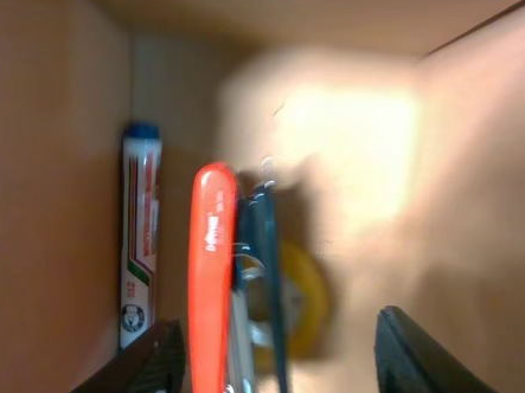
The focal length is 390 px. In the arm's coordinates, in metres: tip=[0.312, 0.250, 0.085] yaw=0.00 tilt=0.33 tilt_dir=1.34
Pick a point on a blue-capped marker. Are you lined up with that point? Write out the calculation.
Blue-capped marker: pixel (139, 249)
Going straight down, the gripper lands at: (259, 256)
Offset right in the image ~ -0.053 m
Offset up in the image ~ 0.008 m
Image right, in the arm's axes = (cos(yaw), sin(yaw)) = (cos(0.00), sin(0.00)) = (1.000, 0.000)
Image up, in the arm's axes = (-sin(yaw), cos(yaw)) = (0.000, 1.000)
Move = offset right * image right + offset up * image up = -0.053 * (1.000, 0.000) + 0.008 * (0.000, 1.000) = (-0.053, 0.008) m
New position = tip + move = (0.312, 0.250) + (-0.053, 0.008) = (0.259, 0.258) m
Length of the move = sqrt((-0.053)**2 + 0.008**2) = 0.054 m
Lined up (within 0.02 m)? 0.054 >= 0.02, so no
